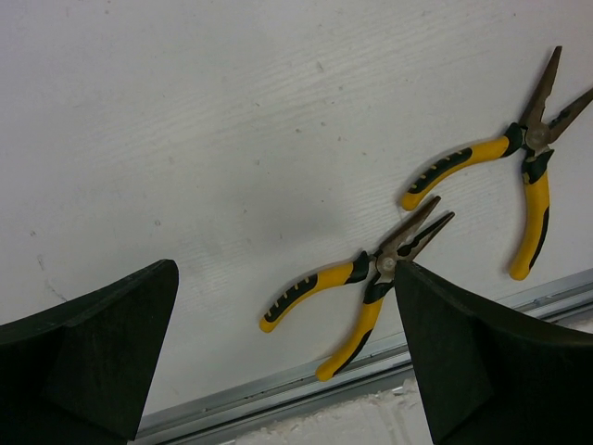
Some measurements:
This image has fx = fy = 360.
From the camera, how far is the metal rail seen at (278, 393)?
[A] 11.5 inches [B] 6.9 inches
[A]
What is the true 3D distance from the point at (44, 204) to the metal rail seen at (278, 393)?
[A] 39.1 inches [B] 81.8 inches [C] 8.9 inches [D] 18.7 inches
[C]
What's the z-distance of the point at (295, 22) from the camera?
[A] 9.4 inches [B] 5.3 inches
[A]
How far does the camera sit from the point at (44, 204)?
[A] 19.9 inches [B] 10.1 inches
[B]
